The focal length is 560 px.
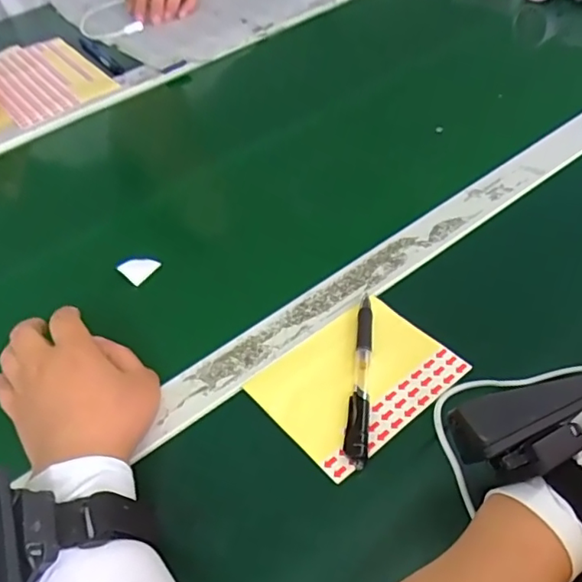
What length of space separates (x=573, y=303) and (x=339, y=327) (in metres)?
0.380

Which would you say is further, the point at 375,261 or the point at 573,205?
the point at 573,205

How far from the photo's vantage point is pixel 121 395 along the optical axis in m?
0.352

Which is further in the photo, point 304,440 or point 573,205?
point 573,205

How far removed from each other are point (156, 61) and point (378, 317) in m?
0.516

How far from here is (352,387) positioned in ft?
1.203

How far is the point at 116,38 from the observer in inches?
32.96

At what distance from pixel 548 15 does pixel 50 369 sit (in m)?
0.726

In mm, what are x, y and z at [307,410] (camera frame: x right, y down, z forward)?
(12, 79, 361)

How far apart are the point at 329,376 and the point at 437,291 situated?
32.5cm

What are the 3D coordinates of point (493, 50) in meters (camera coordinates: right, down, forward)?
(0.273, -0.312, 0.781)

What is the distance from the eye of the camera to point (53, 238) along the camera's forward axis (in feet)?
4.018

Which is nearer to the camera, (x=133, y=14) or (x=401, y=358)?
(x=401, y=358)

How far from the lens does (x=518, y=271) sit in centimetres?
62.5

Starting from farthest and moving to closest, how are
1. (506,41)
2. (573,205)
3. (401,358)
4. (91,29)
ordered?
(91,29) > (506,41) > (573,205) > (401,358)

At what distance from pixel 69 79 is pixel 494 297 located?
22.53 inches

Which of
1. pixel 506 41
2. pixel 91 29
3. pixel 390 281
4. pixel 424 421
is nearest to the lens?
pixel 424 421

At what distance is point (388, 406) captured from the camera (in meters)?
0.354

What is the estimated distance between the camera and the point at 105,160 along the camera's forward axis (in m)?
1.129

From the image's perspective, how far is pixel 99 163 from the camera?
3.713ft

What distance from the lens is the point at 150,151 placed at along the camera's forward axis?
43.63 inches

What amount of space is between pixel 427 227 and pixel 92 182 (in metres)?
0.851

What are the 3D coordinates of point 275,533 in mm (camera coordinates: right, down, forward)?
(-9, 141, 313)
